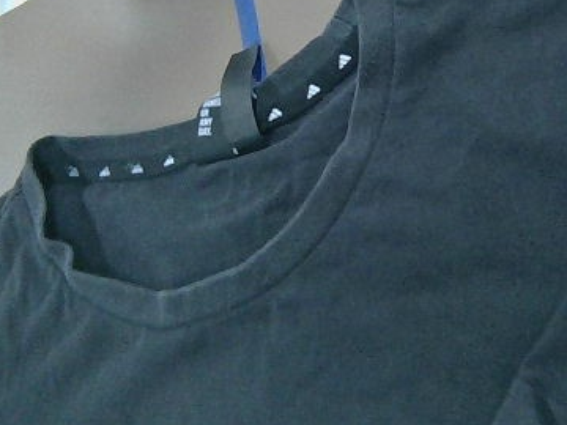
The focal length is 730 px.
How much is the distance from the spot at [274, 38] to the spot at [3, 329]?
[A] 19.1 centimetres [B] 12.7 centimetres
[A]

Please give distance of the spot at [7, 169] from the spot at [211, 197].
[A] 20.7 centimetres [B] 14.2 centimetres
[B]

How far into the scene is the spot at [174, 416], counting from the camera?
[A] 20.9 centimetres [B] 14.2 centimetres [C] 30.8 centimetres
[C]

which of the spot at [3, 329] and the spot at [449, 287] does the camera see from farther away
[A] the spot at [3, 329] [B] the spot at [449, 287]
[A]

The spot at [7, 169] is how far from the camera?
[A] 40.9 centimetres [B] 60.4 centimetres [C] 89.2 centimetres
[A]

